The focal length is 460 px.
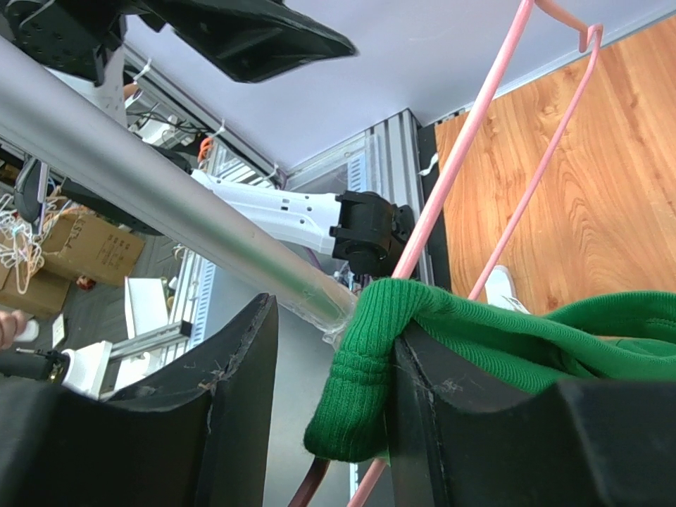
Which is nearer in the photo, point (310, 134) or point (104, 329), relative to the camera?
point (310, 134)

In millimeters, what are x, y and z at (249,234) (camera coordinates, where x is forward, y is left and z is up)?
(159, 31, 7)

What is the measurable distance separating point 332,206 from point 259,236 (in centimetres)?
39.5

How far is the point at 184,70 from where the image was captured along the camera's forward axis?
2.455 ft

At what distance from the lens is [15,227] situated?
2964 millimetres

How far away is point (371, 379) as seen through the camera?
11.0 centimetres

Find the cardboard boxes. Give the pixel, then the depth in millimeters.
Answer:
[95, 251], 2889 millimeters

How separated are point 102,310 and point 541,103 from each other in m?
3.054

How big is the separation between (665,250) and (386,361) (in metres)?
0.478

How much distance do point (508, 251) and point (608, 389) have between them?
1.869ft

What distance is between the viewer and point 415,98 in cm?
78.7

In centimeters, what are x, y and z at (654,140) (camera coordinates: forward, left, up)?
(51.9, -36.3, 13.0)

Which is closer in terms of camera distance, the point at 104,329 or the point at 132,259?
the point at 104,329

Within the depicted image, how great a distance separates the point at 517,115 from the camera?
2.143ft

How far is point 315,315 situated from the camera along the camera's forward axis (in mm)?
193

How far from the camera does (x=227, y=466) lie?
0.079 metres

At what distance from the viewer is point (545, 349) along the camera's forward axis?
0.528ft

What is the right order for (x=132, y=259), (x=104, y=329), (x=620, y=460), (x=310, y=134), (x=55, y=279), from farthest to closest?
(x=55, y=279), (x=132, y=259), (x=104, y=329), (x=310, y=134), (x=620, y=460)
